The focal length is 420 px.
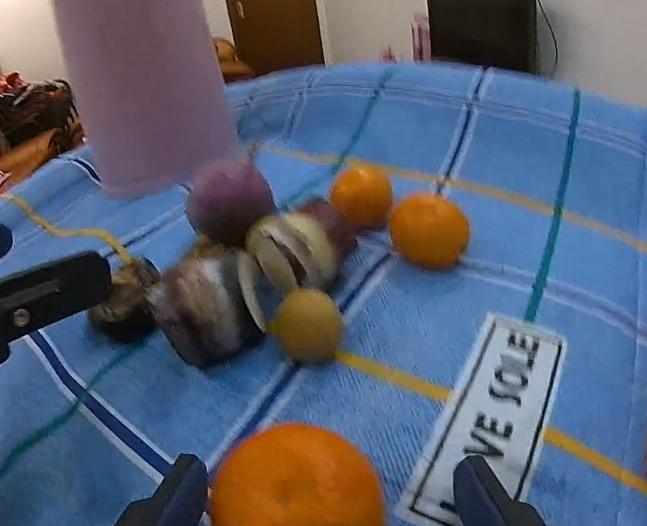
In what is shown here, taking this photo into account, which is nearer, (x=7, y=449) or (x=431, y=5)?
(x=7, y=449)

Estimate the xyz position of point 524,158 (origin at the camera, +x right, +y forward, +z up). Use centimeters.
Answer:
(13.9, 26.3, 8.0)

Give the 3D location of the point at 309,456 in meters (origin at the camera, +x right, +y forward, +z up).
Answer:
(-0.004, 0.091, -0.046)

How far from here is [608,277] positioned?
0.184 meters

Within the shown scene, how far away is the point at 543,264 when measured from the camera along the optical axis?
195mm

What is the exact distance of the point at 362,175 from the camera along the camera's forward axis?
23.2cm

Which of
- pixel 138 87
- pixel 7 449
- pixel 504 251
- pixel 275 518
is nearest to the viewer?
pixel 275 518

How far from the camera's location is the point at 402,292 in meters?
0.190

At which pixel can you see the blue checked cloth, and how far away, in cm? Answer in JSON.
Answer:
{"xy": [526, 158], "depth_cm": 26.3}

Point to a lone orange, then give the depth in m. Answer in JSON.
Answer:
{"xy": [297, 508], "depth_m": 0.081}

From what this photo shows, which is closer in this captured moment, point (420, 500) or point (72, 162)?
point (420, 500)

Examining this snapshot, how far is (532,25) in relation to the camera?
1288mm

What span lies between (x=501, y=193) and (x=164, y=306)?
0.214m

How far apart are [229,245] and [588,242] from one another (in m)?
0.204

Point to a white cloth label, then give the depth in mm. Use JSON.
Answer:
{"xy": [493, 421], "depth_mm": 128}

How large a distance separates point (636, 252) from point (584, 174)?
6.8cm

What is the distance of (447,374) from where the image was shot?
14.8 cm

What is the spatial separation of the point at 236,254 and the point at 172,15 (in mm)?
239

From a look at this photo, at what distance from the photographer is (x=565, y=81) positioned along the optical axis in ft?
4.433

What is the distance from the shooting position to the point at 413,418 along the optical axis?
134 millimetres
